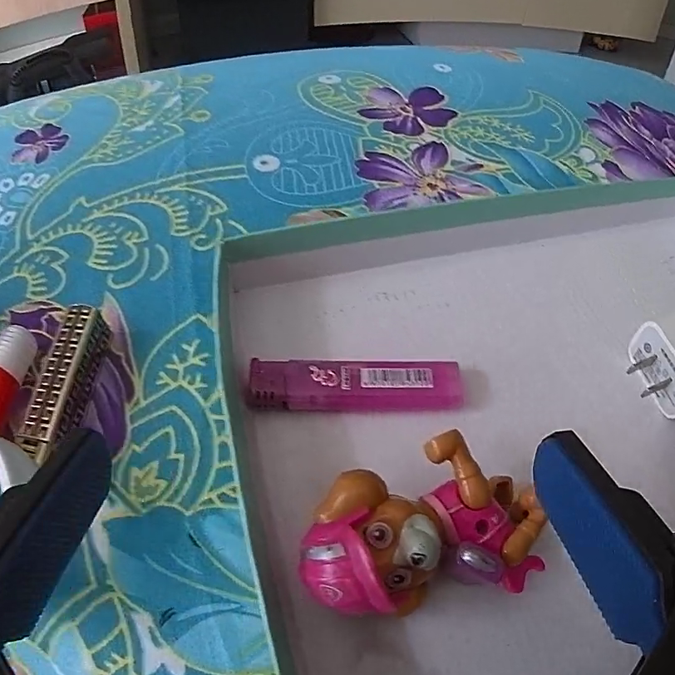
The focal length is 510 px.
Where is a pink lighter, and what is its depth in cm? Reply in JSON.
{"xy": [278, 384], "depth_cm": 18.3}
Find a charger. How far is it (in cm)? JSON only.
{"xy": [672, 354], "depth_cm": 17.1}
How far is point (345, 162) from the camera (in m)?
0.286
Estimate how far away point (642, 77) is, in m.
0.408
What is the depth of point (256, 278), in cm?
22.1
